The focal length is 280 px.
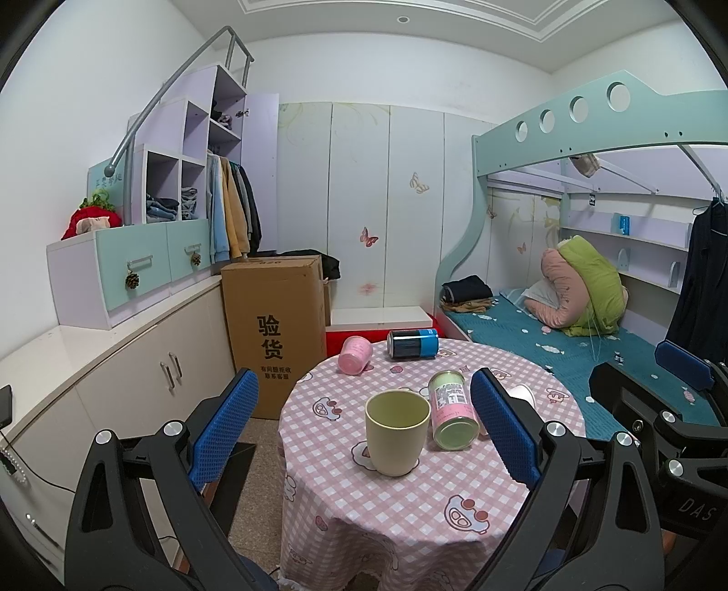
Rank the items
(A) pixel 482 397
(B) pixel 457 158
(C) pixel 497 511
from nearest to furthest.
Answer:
(A) pixel 482 397, (C) pixel 497 511, (B) pixel 457 158

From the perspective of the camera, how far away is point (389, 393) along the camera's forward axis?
1.144ft

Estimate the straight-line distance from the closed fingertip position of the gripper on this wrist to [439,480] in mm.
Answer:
293

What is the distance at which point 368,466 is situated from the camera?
0.336 m

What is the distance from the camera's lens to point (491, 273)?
79.71 inches

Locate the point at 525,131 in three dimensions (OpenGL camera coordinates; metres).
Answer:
(0.906, 0.917, -1.194)

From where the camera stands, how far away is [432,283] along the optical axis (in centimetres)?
201.8

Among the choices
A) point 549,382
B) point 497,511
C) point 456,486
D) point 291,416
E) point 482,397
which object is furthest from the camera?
point 549,382

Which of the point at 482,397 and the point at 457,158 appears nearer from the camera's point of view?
the point at 482,397

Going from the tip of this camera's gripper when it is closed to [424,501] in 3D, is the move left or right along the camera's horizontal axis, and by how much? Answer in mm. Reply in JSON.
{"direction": "right", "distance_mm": 74}

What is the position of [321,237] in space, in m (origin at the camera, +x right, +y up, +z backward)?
(-0.299, 0.379, -1.865)

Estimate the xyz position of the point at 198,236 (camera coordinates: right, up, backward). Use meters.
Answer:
(-0.772, 0.262, -1.112)

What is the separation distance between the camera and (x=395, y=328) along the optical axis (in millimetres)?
1719

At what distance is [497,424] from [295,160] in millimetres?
1952

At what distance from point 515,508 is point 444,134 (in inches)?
82.93

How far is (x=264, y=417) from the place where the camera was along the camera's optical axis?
136.1 centimetres

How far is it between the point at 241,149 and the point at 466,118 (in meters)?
1.638

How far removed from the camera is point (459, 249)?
193.9cm

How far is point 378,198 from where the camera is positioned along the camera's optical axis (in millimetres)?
1830

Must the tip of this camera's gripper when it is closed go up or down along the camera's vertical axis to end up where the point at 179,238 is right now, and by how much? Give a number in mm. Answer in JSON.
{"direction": "up", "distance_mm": 262}

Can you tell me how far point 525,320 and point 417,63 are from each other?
2.038 m

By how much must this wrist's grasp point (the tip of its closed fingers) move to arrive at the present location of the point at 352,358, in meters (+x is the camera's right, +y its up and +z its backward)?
(-0.026, -0.099, -0.438)

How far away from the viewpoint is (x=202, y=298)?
101.4 centimetres

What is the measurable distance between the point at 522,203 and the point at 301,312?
1.847m

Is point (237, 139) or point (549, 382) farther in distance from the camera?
point (237, 139)

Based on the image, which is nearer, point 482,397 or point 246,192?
point 482,397

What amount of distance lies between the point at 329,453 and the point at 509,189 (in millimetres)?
2161
